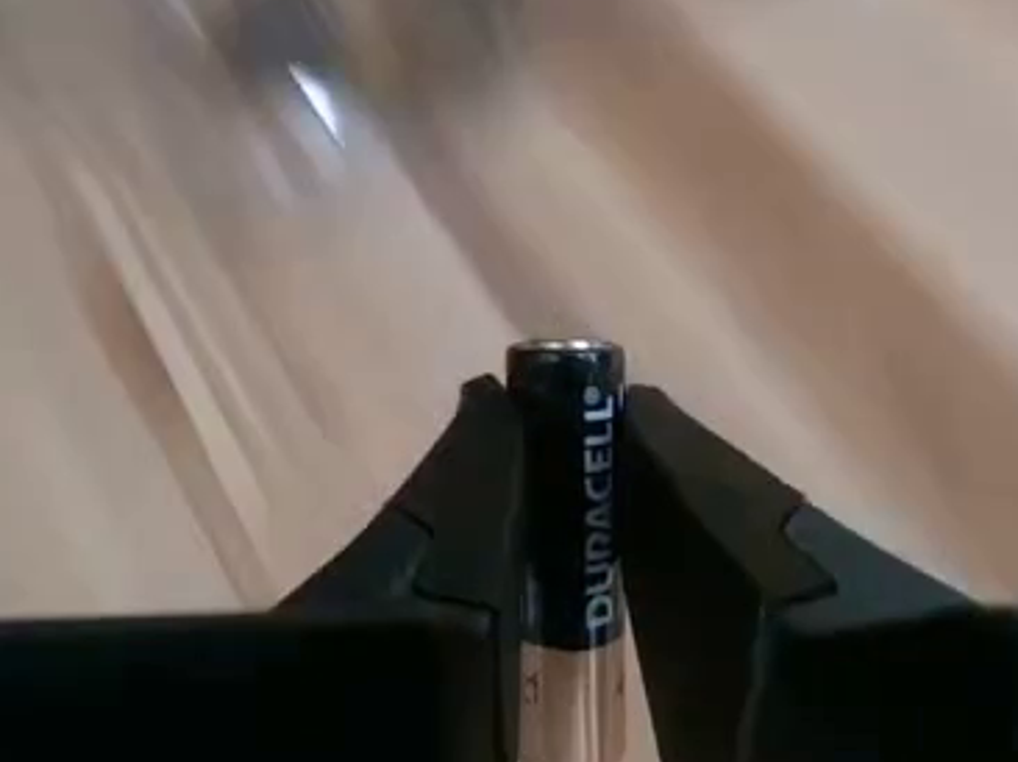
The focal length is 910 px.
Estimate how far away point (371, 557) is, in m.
0.067
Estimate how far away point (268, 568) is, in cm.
22.3
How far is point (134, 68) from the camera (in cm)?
28.3
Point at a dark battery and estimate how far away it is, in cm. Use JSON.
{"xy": [568, 374], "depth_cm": 9.2}
